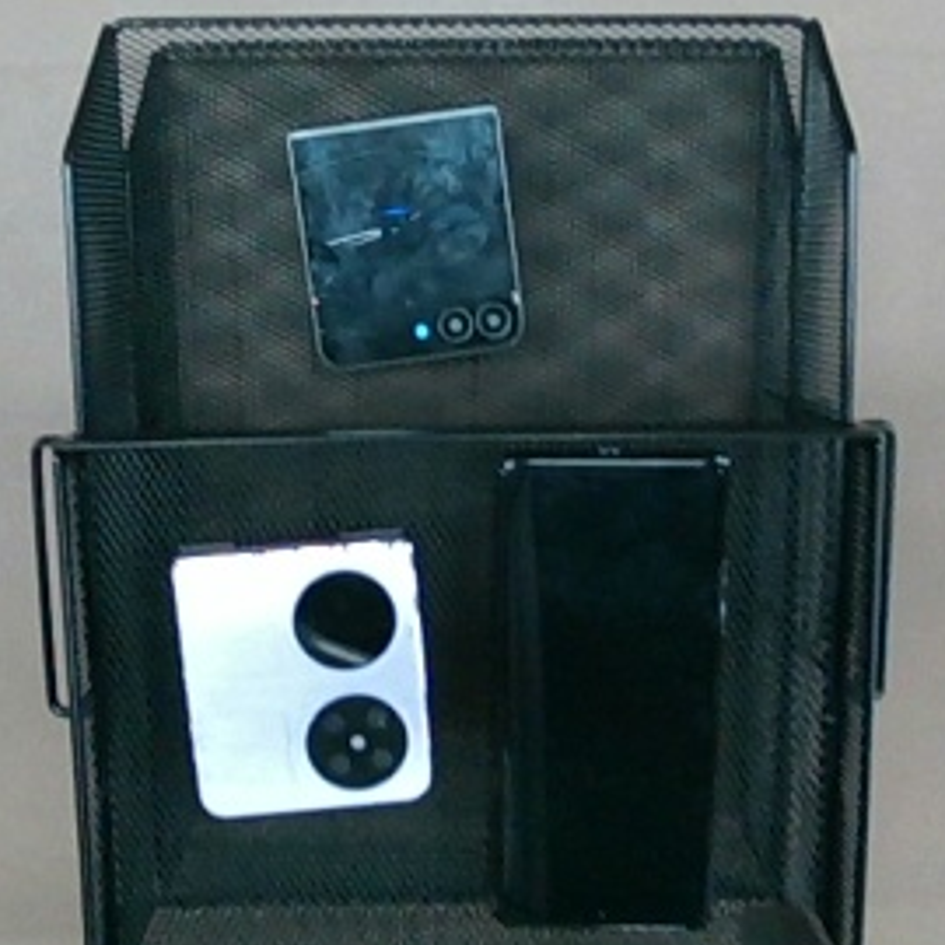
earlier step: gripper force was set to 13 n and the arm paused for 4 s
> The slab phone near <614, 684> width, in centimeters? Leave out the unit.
6.6
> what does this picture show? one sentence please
it shows a few phone-like devices lying in black wire mesh trays.
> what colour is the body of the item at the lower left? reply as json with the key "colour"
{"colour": "white"}
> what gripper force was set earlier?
the gripper force was set to 13 n.
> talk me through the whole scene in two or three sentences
two black wire mesh trays sit one above the other in the view, against a plain greyish background. the upper one holds a dark, squarish folded phone with two small lenses. the lower one holds a white squarish device with two big black circles on the left, and a tall black phone-like slab on the right.
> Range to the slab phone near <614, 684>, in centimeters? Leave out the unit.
43.0
